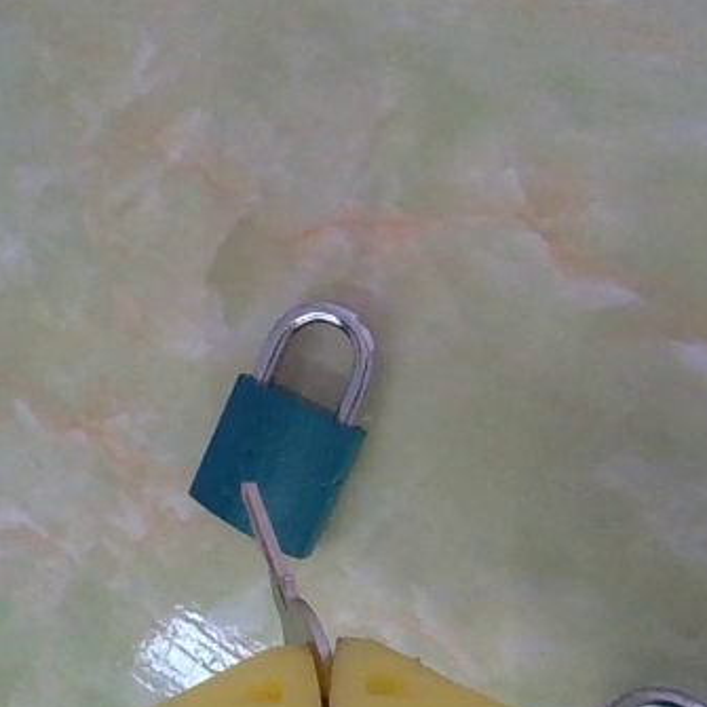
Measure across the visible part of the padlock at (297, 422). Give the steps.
Physical size ≈ 2.5 cm
Endpoints: (230, 393), (359, 450)
Apparent size = √((359 − 230)² + (450 − 393)²) = 141 px
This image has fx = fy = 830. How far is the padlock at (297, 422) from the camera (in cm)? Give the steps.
Depth = focal length × physical size ÷ apparent size = 830 × 2.5 ÷ 141 = 14.7 cm
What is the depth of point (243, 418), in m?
0.14
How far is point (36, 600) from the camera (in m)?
0.17
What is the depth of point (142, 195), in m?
0.17
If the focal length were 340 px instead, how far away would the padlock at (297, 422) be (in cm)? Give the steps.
Depth = focal length × physical size ÷ apparent size = 340 × 2.5 ÷ 141 = 6.0 cm
